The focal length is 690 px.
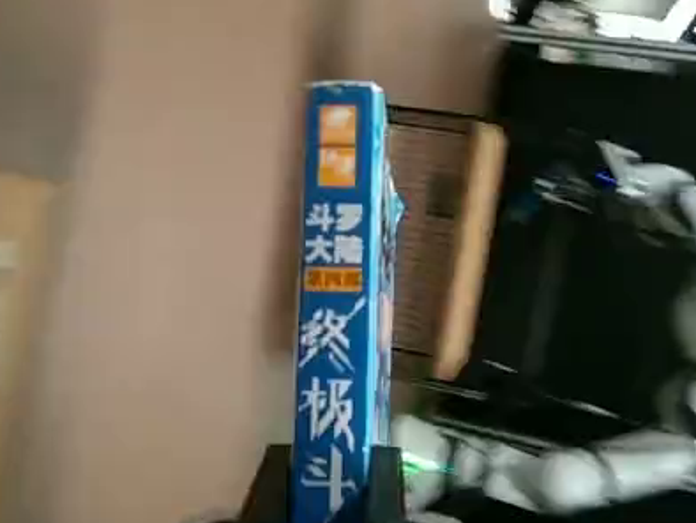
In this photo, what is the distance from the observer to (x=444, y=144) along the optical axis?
2.887 ft

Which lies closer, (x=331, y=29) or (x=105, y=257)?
(x=105, y=257)

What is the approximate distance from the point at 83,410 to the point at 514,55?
177.8 centimetres

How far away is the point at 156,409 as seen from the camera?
0.49 meters

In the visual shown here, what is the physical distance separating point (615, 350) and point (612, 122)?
2.070 ft

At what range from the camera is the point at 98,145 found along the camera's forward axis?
0.38 metres

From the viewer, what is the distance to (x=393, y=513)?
0.12 m

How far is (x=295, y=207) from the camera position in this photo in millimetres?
674

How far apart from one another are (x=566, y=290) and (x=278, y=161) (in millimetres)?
1447

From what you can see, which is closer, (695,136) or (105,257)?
(105,257)

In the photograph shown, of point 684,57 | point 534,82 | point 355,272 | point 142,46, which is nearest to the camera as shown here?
point 355,272

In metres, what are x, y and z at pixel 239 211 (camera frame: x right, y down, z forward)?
(-0.088, -0.041, 0.560)

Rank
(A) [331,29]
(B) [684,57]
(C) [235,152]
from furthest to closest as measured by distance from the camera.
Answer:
(B) [684,57]
(A) [331,29]
(C) [235,152]

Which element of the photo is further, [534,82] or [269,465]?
[534,82]

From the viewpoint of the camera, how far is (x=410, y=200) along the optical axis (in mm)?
910

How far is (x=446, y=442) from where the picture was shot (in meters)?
1.38

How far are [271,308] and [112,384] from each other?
0.797ft

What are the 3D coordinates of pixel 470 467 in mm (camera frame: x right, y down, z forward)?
(243, 407, 1347)

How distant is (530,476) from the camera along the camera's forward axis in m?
1.31

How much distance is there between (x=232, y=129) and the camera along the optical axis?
1.712 feet

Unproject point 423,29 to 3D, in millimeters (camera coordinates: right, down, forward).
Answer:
(114, -352, 1034)

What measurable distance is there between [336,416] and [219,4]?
1.338 ft

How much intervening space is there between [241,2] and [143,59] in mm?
126
